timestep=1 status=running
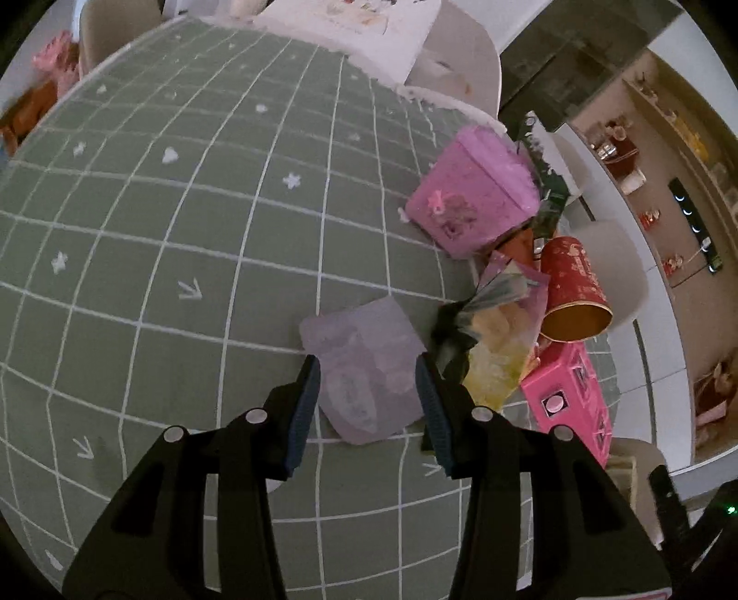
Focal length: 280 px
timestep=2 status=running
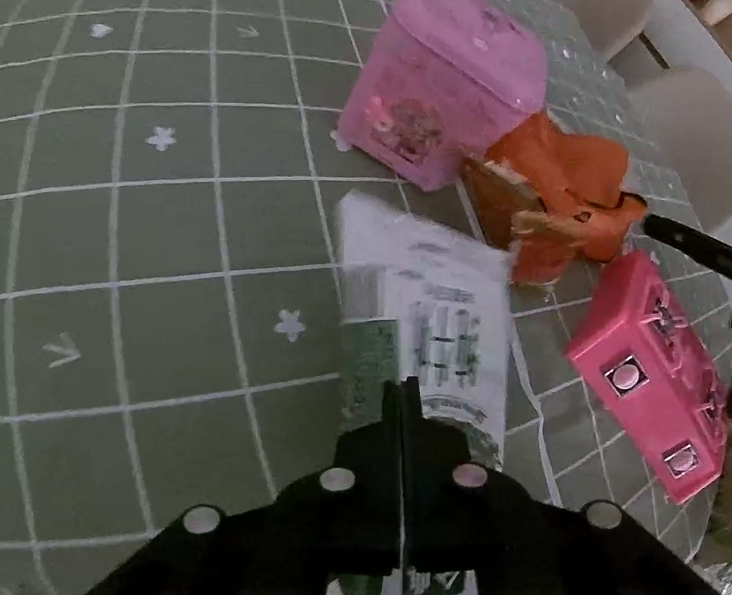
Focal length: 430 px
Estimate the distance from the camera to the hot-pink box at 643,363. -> Around 22.2 cm.
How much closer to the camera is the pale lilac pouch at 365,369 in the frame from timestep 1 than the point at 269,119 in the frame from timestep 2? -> 5.1 cm.
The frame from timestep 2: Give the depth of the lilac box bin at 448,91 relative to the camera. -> Around 16.8 cm.
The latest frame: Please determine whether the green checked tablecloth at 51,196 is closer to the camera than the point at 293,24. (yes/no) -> Yes.
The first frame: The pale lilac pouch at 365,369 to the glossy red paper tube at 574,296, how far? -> Around 16.9 cm.
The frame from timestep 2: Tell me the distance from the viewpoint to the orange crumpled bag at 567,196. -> Around 22.0 cm.
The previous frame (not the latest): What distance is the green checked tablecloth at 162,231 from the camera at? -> Around 13.3 cm.
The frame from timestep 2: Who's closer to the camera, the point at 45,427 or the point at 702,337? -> The point at 45,427.
